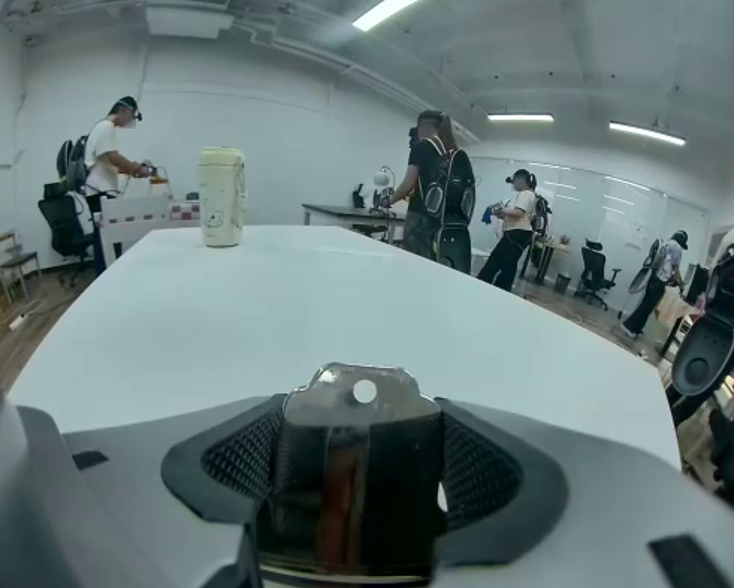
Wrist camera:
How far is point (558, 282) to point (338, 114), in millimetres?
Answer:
roughly 4696 millimetres
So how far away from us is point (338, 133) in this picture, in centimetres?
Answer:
roughly 307.9 centimetres
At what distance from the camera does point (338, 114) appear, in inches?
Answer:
roughly 115.0 inches
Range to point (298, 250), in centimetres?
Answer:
roughly 44.0 centimetres
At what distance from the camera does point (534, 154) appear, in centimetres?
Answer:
roughly 364.6 centimetres
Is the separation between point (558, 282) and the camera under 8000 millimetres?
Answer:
yes
